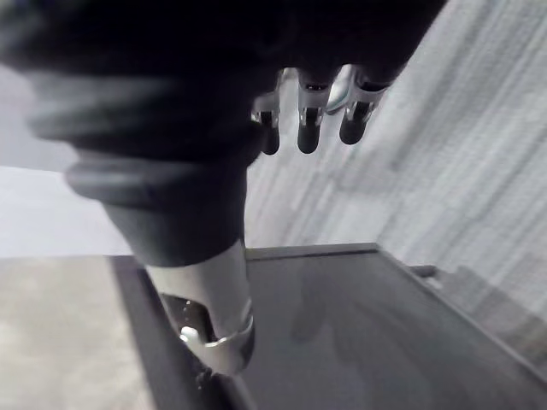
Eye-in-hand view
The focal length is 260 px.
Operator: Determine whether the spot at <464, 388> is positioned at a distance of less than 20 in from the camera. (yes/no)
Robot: Yes
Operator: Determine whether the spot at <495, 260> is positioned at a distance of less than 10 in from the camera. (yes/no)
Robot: No
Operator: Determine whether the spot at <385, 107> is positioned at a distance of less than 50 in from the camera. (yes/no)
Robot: Yes
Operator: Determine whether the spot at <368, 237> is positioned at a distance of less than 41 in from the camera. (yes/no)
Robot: Yes
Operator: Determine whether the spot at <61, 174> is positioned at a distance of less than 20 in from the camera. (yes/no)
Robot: No
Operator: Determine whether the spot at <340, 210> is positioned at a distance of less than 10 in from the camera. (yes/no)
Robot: No
